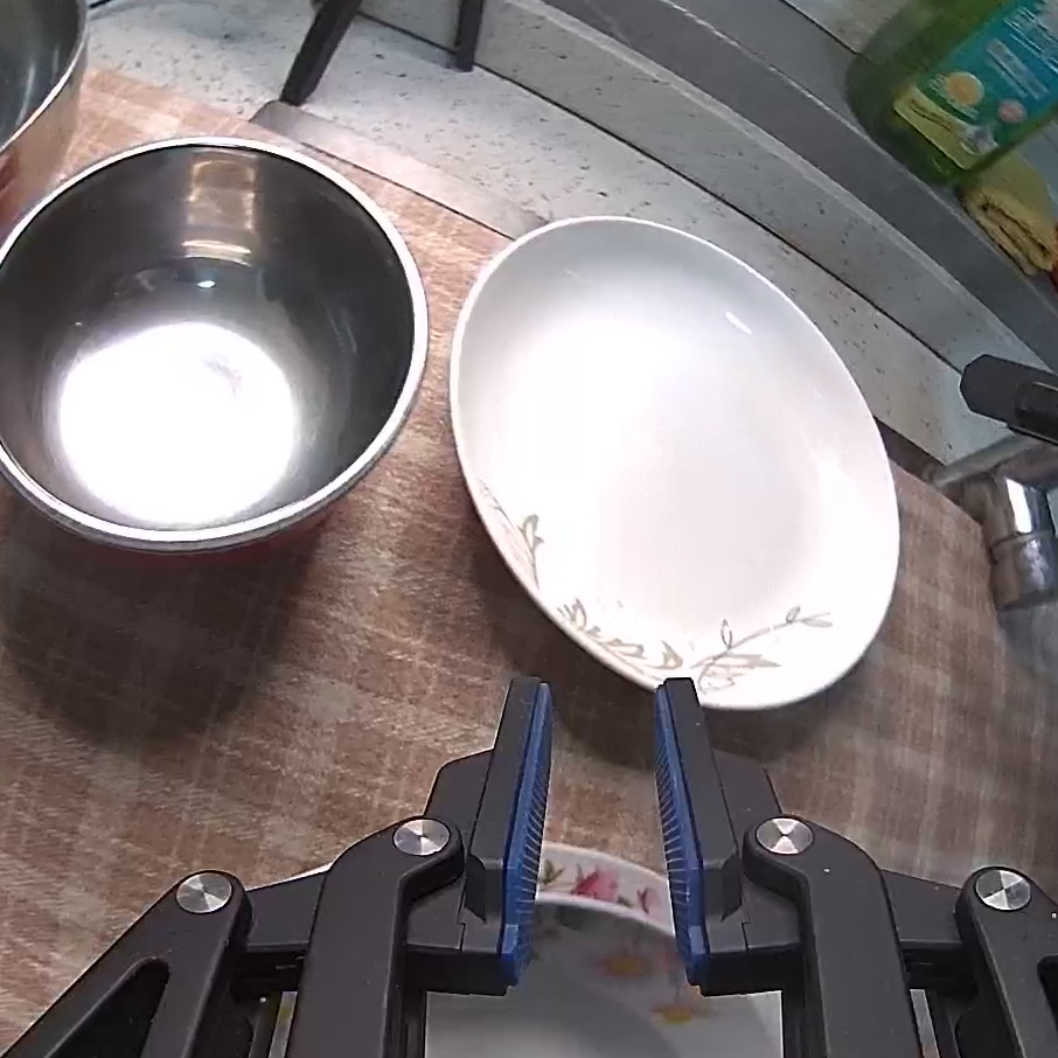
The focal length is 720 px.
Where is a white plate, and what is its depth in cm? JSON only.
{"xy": [672, 457], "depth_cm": 25.8}
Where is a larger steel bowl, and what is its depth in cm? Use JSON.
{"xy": [197, 346], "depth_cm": 17.6}
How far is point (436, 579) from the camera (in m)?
0.203
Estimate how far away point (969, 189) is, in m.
0.358
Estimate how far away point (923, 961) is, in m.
0.061
